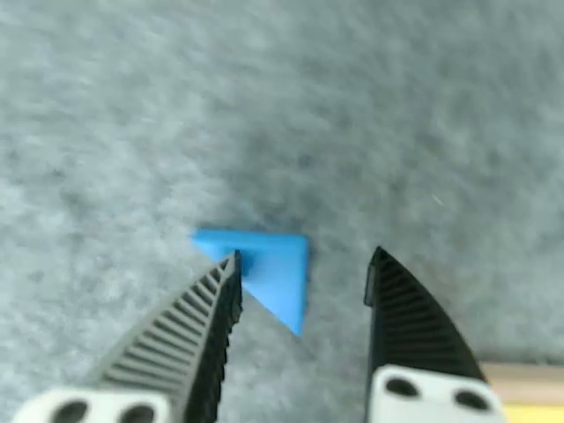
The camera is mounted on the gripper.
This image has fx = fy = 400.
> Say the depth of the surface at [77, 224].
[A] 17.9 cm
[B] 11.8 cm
B
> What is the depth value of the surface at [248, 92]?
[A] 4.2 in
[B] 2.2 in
A
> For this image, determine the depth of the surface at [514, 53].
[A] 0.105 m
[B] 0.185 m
A
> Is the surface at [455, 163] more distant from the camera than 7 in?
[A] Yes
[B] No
B
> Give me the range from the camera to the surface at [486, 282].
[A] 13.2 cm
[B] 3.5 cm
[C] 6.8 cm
A
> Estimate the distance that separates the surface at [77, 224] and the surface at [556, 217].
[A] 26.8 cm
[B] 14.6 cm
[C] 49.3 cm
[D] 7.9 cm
B
